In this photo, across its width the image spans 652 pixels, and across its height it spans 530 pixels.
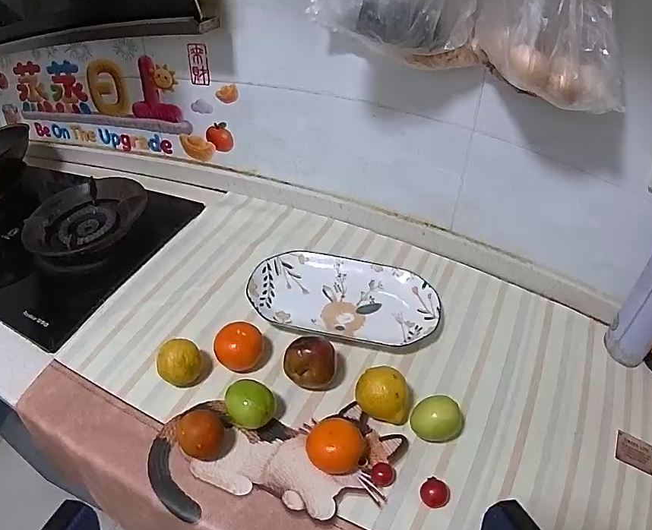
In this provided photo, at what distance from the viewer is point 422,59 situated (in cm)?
56.7

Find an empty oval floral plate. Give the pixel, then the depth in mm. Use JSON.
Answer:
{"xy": [344, 300], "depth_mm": 686}

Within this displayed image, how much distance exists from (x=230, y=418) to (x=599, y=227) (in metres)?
0.599

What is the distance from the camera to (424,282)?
2.275ft

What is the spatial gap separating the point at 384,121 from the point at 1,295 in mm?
708

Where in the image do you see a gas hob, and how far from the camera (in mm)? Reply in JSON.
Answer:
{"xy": [58, 247], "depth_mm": 751}

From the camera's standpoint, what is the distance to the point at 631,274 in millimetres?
637

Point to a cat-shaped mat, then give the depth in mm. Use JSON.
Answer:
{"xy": [278, 471], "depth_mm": 486}

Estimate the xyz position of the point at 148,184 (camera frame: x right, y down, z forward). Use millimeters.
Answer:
(-371, -185, 944)

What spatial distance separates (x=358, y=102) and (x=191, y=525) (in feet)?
2.058

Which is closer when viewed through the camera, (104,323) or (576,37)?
(576,37)

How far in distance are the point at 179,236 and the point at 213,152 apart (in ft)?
0.638

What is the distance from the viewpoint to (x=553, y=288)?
718 millimetres

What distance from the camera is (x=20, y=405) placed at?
1.729ft

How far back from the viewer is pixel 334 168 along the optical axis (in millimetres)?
796

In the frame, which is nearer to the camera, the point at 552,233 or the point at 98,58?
the point at 552,233

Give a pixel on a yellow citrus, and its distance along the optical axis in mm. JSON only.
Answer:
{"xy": [382, 392], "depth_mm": 516}

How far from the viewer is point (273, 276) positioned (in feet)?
2.327

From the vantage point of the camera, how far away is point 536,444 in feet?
1.725

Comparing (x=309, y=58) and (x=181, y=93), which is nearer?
(x=309, y=58)

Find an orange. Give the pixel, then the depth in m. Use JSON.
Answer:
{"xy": [335, 446], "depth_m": 0.471}

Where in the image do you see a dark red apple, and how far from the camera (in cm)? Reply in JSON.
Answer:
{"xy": [310, 362], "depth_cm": 54.4}

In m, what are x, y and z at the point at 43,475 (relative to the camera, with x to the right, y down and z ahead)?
(-0.854, 0.599, 1.114)
